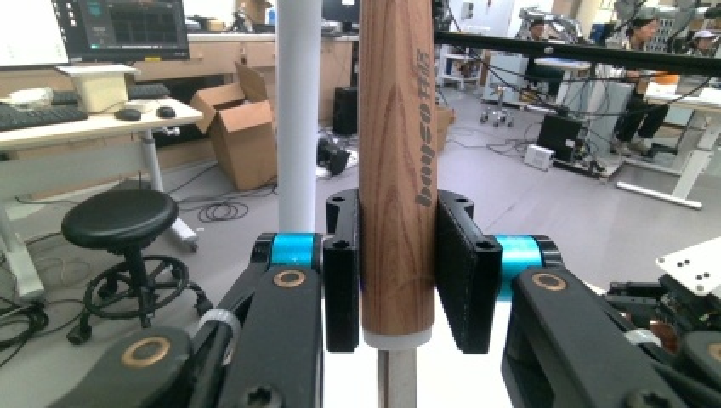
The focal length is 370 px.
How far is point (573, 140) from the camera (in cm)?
287.1
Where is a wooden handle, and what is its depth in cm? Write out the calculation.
Pixel: (397, 123)
Edge pixels: (359, 168), (434, 168)
Span in the image = 434 - 359 = 75 px
Physical span ~ 2.0 cm
Distance from the camera = focal length * physical span / span in the image = 370 * 2.0 / 75 = 9.9 cm
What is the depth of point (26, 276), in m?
1.361
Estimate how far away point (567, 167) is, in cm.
298.1
